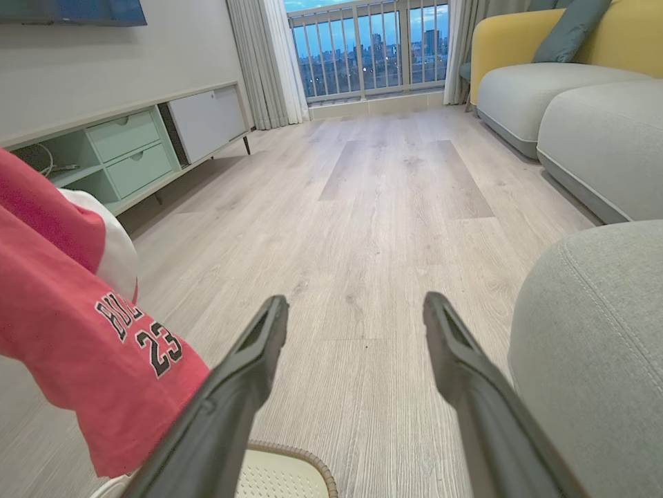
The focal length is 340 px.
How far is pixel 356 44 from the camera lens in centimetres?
372.6

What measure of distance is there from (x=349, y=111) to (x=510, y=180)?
2.52 m

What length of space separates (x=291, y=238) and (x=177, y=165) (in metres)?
0.90

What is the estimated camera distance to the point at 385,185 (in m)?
1.73

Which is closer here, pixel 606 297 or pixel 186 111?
pixel 606 297

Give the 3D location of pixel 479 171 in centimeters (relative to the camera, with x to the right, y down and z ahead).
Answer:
(74.8, -39.0, 168.7)

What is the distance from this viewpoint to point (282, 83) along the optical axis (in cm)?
343.0

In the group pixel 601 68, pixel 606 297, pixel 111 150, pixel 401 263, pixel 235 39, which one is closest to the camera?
pixel 606 297

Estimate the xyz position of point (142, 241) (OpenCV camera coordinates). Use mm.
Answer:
(-845, -34, 1591)

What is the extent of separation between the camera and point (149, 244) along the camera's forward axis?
1.55 m

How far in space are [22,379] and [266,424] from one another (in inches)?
28.53

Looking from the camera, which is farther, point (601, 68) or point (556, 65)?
point (556, 65)

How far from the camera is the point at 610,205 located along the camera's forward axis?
0.96 meters

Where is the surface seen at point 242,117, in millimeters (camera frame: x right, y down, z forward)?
(-645, -950, 2537)

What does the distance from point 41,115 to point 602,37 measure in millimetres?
2918

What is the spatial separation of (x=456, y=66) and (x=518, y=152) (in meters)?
2.00

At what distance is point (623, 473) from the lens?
0.25 meters

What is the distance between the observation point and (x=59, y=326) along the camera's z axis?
0.687ft

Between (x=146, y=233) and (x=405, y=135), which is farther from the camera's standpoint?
(x=405, y=135)

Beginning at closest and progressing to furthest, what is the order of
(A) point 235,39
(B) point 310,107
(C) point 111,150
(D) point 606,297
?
1. (D) point 606,297
2. (C) point 111,150
3. (A) point 235,39
4. (B) point 310,107

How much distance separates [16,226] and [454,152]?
212.3 centimetres

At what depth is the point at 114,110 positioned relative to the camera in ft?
4.76

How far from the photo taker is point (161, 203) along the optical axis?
6.642ft
